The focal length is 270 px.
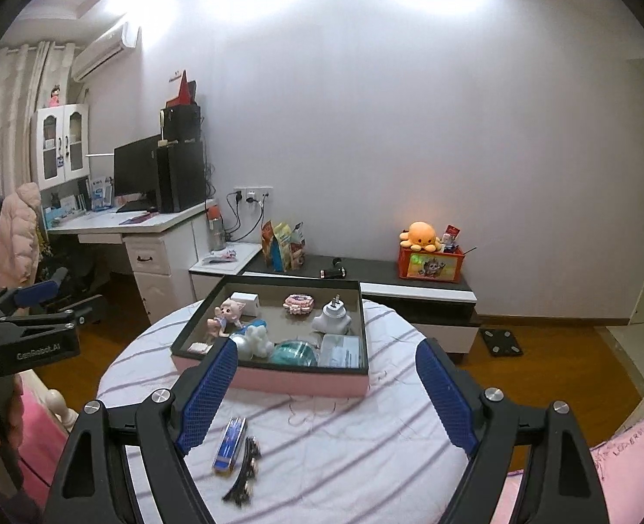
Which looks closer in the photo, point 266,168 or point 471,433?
point 471,433

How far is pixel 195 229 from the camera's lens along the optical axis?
1094mm

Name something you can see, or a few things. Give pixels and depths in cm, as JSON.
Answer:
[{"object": "black hair clip", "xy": [244, 470], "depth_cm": 17.6}, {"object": "small blue box", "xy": [230, 444], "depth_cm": 19.7}, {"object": "pink box", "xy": [296, 379], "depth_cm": 26.1}]

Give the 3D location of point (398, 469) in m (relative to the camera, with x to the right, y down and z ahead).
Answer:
(0.069, 0.187, 0.180)

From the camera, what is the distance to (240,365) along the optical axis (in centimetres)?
26.1

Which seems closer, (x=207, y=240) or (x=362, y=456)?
(x=362, y=456)

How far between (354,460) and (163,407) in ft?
0.68

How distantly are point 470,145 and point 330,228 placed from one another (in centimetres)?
76.7

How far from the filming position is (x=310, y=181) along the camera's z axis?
115.7 cm

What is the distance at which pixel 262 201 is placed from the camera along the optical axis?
1221mm

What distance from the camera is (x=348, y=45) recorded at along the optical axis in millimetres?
869

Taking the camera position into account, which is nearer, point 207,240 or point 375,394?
point 375,394

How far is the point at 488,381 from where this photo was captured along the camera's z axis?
90.5 cm

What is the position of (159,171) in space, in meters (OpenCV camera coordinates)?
(-0.693, -0.393, 0.939)

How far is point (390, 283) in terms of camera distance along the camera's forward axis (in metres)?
1.04

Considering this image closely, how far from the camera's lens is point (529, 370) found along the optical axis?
91.4cm

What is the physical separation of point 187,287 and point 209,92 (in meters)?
0.92

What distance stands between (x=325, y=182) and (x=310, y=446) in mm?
1077
